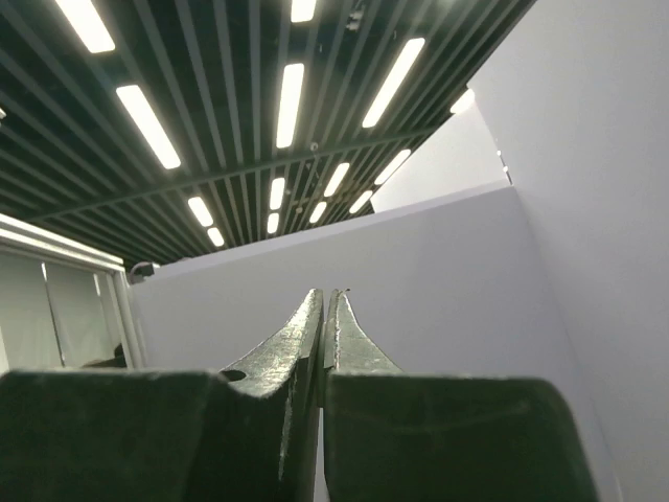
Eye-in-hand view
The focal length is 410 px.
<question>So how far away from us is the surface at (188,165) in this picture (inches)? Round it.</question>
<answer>149 inches</answer>
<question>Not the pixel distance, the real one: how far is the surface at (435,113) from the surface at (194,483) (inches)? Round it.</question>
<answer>179 inches</answer>
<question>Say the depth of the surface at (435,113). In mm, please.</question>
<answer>4232 millimetres</answer>
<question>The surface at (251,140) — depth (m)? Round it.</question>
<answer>3.68 metres</answer>
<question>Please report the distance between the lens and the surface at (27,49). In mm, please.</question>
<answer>2028 millimetres</answer>
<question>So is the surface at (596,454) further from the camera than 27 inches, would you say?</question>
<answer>yep</answer>
